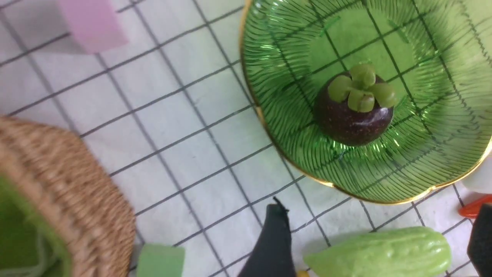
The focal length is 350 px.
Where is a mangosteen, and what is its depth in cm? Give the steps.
Pixel: (356, 100)
Endpoints: (325, 134), (384, 80)
Span in the image = √((384 − 325)² + (134 − 80)²) = 80 px
Physical span ≈ 6.4 cm
Depth = focal length × physical span / span in the image = 350 × 6.4 / 80 = 28.0 cm
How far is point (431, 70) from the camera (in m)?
0.348
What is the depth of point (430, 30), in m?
0.350
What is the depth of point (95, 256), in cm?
18.9
